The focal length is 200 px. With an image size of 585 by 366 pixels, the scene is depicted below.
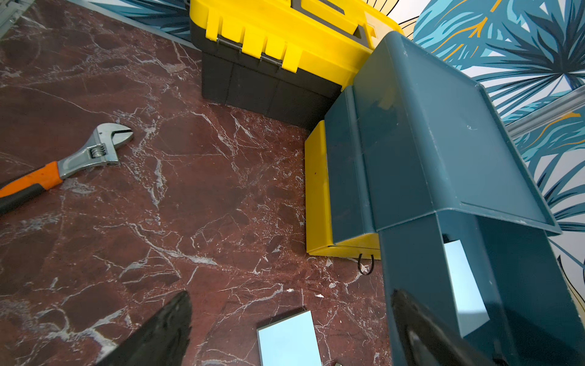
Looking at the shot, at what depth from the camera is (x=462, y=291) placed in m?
0.207

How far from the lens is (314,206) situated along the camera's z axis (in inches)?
12.82

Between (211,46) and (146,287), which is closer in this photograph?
(146,287)

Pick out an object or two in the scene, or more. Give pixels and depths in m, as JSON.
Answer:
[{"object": "orange-handled wrench", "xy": [63, 162], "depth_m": 0.241}]

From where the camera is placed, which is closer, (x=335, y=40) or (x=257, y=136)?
(x=335, y=40)

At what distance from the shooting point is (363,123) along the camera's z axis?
0.252 meters

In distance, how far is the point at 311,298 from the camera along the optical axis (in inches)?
12.14

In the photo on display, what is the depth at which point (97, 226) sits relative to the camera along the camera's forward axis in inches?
9.42

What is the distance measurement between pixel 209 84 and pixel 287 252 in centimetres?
28.2

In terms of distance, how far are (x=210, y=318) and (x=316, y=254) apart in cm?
16.4

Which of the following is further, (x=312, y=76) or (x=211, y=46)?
(x=312, y=76)

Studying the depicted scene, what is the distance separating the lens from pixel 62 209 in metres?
0.233

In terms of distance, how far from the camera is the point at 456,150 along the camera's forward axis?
0.611 feet

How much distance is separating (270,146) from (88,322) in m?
0.314

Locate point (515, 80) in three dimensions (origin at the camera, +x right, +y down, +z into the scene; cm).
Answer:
(57.7, -24.5, 52.6)

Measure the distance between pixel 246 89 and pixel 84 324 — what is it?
0.337 meters

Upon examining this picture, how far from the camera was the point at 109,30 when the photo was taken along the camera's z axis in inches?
13.46

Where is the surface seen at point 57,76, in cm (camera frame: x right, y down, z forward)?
(-32.5, -13.7, 28.3)
